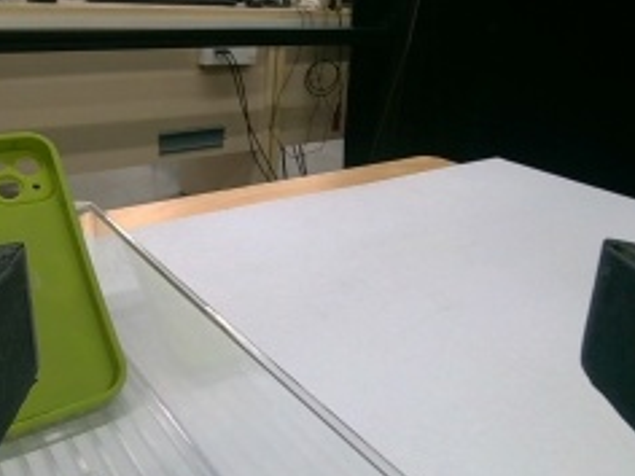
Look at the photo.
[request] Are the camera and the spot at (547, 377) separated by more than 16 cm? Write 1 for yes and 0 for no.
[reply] 1
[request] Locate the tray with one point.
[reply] (240, 445)
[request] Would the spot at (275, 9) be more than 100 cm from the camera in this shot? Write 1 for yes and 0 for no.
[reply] 1
